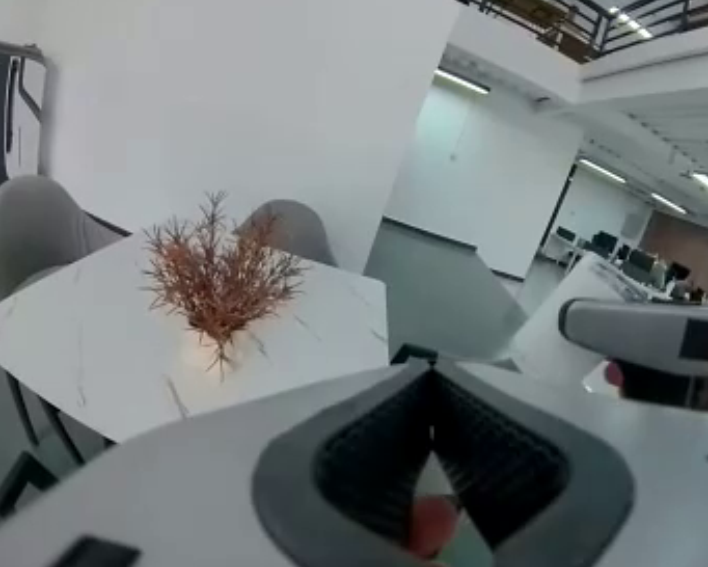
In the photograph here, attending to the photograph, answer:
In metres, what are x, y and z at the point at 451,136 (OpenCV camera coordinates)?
(1.293, -2.000, 3.793)

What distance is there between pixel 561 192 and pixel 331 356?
5272 mm

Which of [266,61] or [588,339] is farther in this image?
[266,61]

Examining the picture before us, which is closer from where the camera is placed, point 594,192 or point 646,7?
point 646,7

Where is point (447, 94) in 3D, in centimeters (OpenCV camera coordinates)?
(118.2, -251.2, 353.4)

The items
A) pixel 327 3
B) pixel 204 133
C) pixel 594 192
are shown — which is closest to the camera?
pixel 327 3

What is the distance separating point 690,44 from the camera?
3.056 ft

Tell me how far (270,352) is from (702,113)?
375.3 centimetres

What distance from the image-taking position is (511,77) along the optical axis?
8.589ft

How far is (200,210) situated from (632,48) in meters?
3.656

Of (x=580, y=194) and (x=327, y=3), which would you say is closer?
(x=327, y=3)

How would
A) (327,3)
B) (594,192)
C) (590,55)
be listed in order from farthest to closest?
(594,192)
(590,55)
(327,3)

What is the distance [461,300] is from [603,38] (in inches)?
138.68

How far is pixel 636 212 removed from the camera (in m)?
4.284

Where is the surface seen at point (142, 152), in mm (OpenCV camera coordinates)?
(-1367, -733, 1752)

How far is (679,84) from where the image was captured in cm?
114.2

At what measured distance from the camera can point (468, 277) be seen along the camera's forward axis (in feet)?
12.278

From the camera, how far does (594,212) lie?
4.555 meters

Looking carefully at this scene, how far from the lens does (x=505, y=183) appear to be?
13.119 ft

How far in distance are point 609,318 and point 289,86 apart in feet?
5.901

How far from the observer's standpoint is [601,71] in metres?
1.927

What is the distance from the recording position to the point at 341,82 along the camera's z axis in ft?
4.750

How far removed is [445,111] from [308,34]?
2919mm
